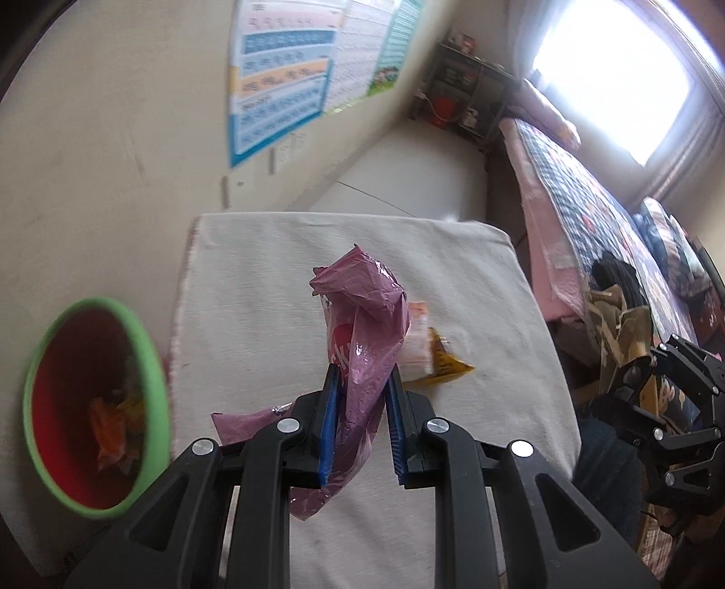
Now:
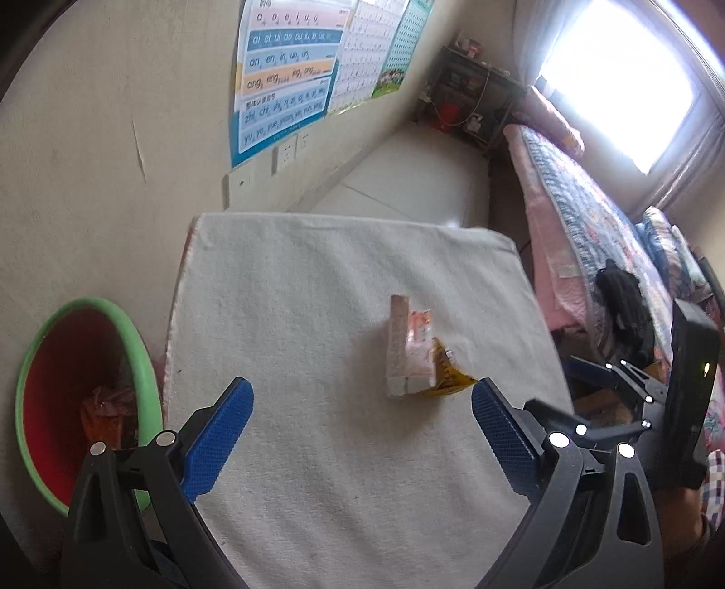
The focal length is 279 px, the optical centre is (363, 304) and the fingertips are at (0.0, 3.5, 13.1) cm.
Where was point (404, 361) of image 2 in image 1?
[400, 350]
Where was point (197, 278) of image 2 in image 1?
[200, 276]
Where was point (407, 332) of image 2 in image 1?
[403, 322]
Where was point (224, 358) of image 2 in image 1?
[227, 351]
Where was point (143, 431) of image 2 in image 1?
[152, 427]
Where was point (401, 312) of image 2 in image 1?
[397, 304]
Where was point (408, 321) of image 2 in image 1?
[405, 312]
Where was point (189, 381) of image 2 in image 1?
[194, 375]
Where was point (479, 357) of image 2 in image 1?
[476, 346]
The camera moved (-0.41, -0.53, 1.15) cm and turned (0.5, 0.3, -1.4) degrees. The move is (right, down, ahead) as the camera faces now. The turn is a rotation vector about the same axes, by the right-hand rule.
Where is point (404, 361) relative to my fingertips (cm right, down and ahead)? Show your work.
Match in image 1: (400, 350)
Lens distortion: small
Corrected for the turn = (400, 350) rotated by (-0.5, -0.3, 1.4) degrees = (397, 353)
Shift in y = 353 - 361 = -8 px, too small to triangulate
Depth ≈ 26.3 cm
Right of the camera ≈ 4.0 cm
Down from the camera ≈ 5.5 cm
From the fingertips = (right, down, depth) - fingertips = (4.0, 5.5, 26.3) - (0.0, 3.5, 13.1) = (4.0, 2.0, 13.2) cm
Would the fingertips close on that exact spot? no
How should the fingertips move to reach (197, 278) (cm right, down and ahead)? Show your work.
Match in image 1: (200, 276)
Lens distortion: too large to triangulate
Depth ≈ 27.6 cm
Right of the camera ≈ -18.9 cm
Down from the camera ≈ -3.0 cm
From the fingertips = (right, down, depth) - fingertips = (-18.9, -3.0, 27.6) - (0.0, 3.5, 13.1) = (-18.9, -6.5, 14.5) cm
Would the fingertips close on that exact spot? no
